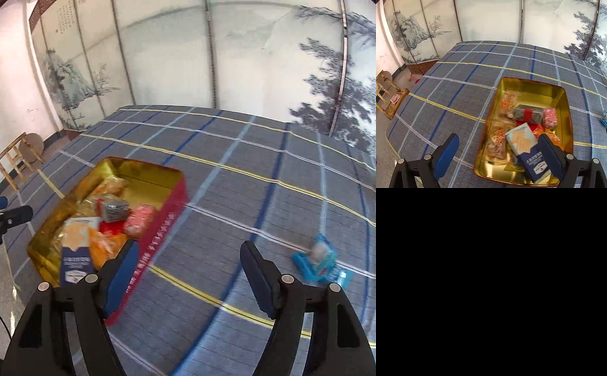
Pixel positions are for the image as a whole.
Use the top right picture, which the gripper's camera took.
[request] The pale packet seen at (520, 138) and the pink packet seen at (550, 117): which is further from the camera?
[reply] the pink packet
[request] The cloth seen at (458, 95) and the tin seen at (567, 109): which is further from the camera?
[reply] the cloth
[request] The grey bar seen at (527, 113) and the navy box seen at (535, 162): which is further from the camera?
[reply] the grey bar
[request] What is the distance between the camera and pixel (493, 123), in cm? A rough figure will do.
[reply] 23 cm
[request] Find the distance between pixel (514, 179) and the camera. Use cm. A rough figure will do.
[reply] 15 cm
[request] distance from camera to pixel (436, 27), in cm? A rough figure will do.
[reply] 82 cm
